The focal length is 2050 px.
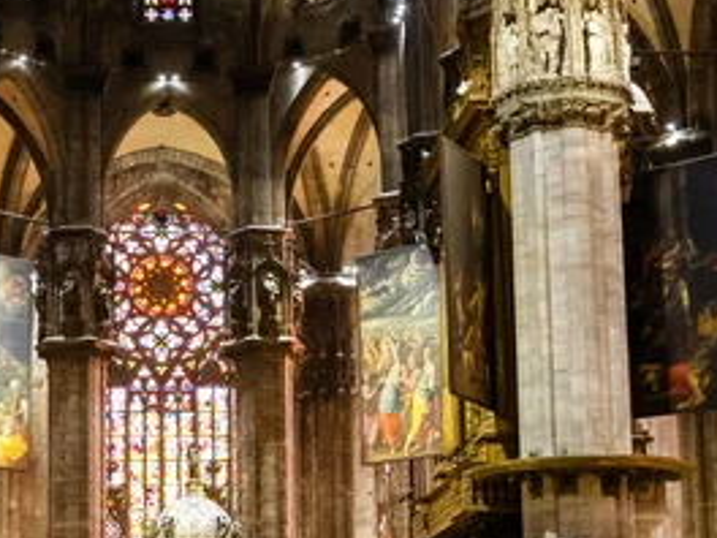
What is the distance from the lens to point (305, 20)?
56535mm

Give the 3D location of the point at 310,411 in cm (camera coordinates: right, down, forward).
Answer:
(-139, 417, 5988)

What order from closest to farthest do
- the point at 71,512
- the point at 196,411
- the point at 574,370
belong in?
the point at 574,370 < the point at 71,512 < the point at 196,411

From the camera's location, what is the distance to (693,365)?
33288mm

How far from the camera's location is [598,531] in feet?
108

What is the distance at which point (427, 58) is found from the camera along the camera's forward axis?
48.0 metres

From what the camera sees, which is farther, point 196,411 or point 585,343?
point 196,411

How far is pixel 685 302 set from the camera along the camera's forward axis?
109ft

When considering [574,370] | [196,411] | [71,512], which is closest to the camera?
[574,370]

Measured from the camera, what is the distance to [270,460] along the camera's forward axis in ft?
176

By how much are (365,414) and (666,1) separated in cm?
1353

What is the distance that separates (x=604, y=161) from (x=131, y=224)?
30465 millimetres

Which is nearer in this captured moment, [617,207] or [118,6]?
[617,207]

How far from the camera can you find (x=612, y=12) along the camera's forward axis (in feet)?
115

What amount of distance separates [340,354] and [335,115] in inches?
277

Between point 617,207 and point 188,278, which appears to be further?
point 188,278

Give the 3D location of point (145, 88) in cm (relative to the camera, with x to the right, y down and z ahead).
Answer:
(-587, -498, 5633)

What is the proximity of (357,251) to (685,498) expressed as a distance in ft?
65.4

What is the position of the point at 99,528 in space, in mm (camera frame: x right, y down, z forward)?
(-6687, 6697, 52371)

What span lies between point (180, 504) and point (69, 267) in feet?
50.5

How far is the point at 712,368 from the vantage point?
3296cm

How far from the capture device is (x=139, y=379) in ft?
200

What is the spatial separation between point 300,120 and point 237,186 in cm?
259
